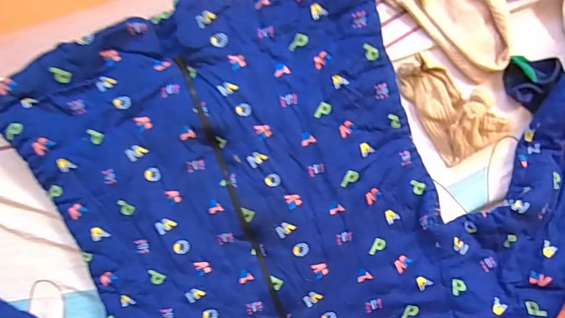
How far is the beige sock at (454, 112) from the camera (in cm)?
45.3
